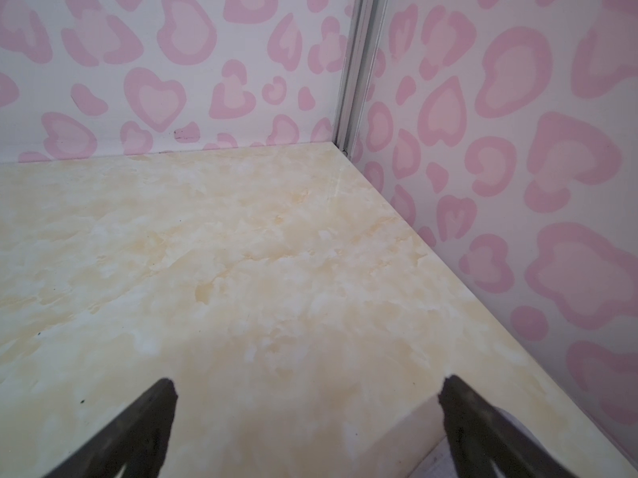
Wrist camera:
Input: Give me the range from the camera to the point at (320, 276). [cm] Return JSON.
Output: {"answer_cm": 25.4}
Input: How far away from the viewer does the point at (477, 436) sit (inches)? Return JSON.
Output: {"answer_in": 3.0}
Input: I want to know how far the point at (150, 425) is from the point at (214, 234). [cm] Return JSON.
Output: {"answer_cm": 21.0}
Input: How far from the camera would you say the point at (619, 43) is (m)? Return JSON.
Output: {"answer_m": 0.204}
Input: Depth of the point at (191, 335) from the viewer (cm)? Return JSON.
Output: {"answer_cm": 19.5}
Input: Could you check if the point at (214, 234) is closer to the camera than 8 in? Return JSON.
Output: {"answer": false}
